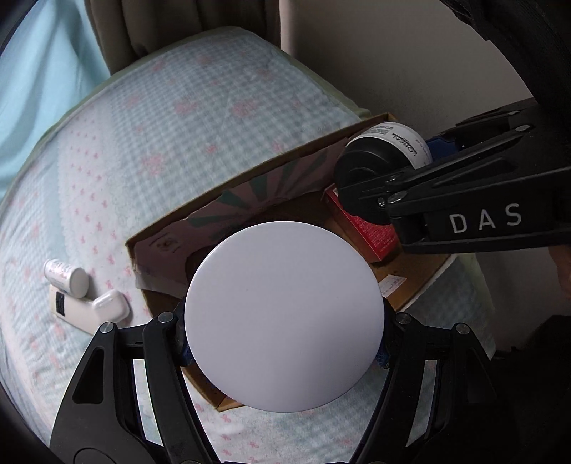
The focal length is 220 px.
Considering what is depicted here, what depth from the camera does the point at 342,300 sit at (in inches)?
2.61

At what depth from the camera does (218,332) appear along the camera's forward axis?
6.2 centimetres

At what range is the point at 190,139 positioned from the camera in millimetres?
306

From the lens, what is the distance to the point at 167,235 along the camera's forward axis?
18.9 centimetres

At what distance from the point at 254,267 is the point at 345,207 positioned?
7.4 centimetres

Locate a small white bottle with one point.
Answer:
[66,278]

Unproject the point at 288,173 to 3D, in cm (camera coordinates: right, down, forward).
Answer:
(0.3, -4.5, 21.7)

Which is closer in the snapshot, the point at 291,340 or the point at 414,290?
the point at 291,340

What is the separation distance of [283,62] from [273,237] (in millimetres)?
444

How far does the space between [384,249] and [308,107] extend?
10.20 inches

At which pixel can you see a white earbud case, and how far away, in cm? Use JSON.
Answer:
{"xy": [111, 309], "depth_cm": 21.0}

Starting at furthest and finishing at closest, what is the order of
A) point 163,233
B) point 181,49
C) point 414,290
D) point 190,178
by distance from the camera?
1. point 181,49
2. point 190,178
3. point 163,233
4. point 414,290

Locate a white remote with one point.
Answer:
(77,314)

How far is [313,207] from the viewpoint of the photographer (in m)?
0.281

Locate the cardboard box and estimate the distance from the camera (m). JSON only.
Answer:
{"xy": [171, 232], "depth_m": 0.190}

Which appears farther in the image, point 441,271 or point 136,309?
point 136,309

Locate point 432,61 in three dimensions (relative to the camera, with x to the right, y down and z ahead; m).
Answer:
(0.295, -0.316, 0.279)

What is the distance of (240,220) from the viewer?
0.824ft

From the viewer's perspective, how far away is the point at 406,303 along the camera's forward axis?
15.7 cm

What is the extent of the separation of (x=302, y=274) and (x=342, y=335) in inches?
0.97

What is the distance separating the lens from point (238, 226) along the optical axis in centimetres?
26.2

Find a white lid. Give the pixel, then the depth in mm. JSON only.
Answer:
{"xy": [284, 316], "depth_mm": 64}
